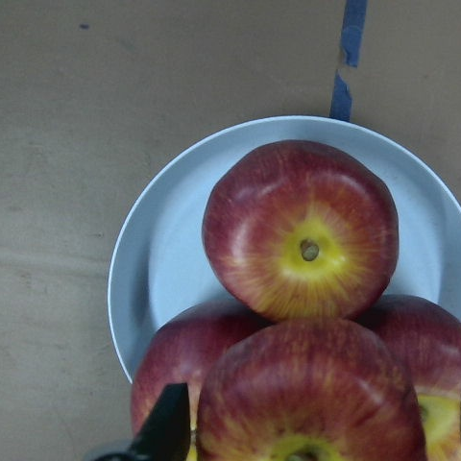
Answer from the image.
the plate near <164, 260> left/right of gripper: left
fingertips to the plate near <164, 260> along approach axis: 0.07m
